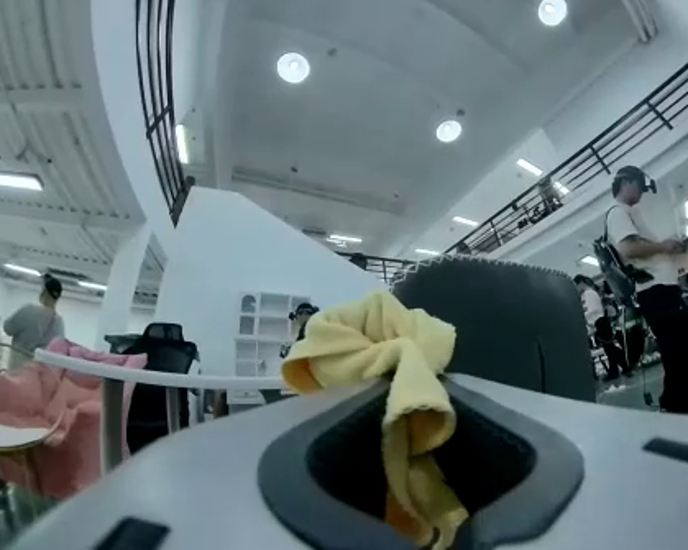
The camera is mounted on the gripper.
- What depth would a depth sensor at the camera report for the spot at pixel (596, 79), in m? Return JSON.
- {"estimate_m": 2.23}
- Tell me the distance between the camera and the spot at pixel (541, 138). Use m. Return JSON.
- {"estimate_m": 4.13}
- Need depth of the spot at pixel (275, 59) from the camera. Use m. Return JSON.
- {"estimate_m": 3.67}
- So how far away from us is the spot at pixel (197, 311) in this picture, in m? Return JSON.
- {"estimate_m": 3.17}
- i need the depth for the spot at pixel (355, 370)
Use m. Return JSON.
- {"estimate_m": 0.11}
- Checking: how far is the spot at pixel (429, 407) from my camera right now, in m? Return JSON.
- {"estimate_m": 0.09}
